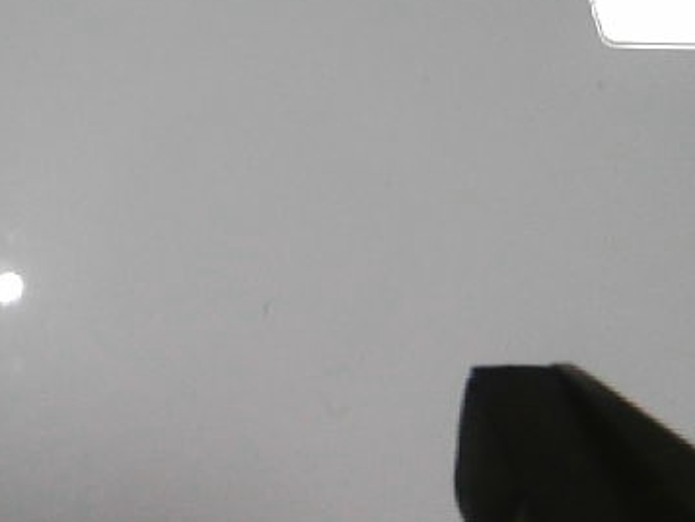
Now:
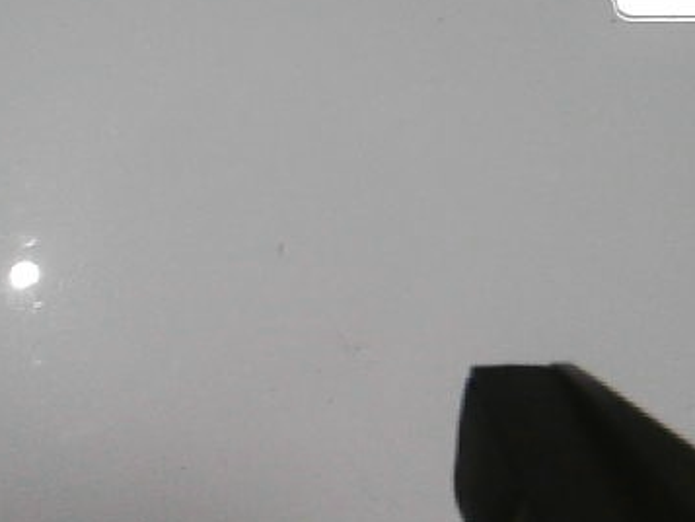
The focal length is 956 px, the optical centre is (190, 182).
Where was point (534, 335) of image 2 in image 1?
hidden
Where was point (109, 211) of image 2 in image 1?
[92, 257]
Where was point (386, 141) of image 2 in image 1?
[370, 180]
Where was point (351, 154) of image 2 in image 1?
[335, 195]
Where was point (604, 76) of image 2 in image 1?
[589, 111]
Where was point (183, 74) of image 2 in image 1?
[166, 114]
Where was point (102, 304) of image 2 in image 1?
[84, 355]
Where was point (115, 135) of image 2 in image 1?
[98, 178]
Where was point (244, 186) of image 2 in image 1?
[227, 229]
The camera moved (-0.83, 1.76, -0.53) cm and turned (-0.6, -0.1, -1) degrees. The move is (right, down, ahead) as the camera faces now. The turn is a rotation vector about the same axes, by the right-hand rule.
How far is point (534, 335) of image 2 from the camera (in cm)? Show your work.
Same point in image 1: hidden, so can't triangulate
Depth by eye ≈ 43.9 cm
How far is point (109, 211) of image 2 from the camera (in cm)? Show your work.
Same point in image 1: (92, 257)
Lens distortion: small
With the camera's turn undone = (92, 257) rotated by (0.6, 0.1, 1) degrees = (93, 245)
Disparity in y = 245 − 211 = 34 px
Pixels from centre = 245 − 182 = 63 px
Depth = (focal length × move down − pixels from centre × move ahead) ÷ disparity = (956 × 1.76 − 63 × (-0.53)) ÷ 34 = (1682.56 − (-33.39)) ÷ 34 = 1715.95 ÷ 34 = 50.5 cm
